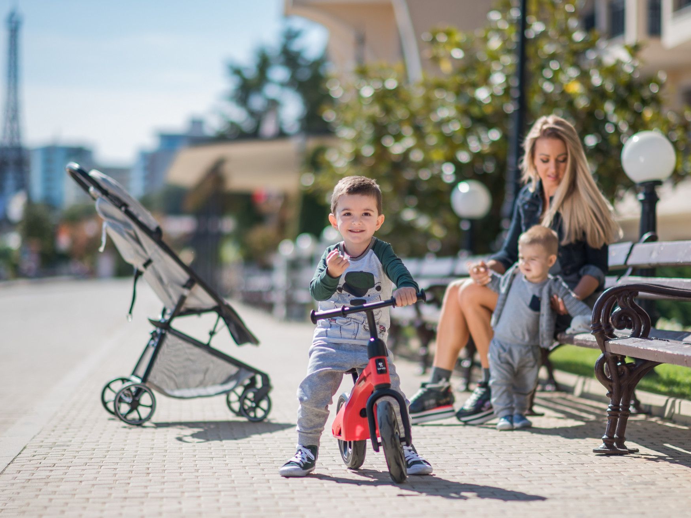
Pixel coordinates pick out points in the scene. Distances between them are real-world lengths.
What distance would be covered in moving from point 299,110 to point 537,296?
185ft

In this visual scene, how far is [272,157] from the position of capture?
3473 cm

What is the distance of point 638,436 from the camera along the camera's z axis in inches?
191

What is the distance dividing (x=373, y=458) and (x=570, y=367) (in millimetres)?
3683

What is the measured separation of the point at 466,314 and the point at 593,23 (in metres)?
20.1

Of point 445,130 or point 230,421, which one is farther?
point 445,130

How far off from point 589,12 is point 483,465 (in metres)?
21.9

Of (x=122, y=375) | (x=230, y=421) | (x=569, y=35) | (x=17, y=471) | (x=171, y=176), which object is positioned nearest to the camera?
(x=17, y=471)

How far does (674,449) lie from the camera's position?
4.50m

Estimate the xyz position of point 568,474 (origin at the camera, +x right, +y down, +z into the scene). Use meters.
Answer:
(1.02, 0.99, 3.94)

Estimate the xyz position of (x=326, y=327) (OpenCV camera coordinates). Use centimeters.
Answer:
(-9, 33, 407)

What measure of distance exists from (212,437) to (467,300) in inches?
70.7

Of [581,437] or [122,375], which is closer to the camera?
[581,437]

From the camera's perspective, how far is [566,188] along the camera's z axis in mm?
5497

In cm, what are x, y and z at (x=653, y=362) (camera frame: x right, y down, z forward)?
(146, 49, 408)

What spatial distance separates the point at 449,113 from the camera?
42.9ft

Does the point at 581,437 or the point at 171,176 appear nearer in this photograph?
the point at 581,437

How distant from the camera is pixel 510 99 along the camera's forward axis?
42.2 feet

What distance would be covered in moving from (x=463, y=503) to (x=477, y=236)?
40.1 feet

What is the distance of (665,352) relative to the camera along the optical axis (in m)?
3.73

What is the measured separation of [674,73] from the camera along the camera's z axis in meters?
21.8

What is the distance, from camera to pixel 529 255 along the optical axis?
515 centimetres

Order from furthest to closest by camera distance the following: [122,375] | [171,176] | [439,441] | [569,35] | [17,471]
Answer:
[171,176] → [569,35] → [122,375] → [439,441] → [17,471]
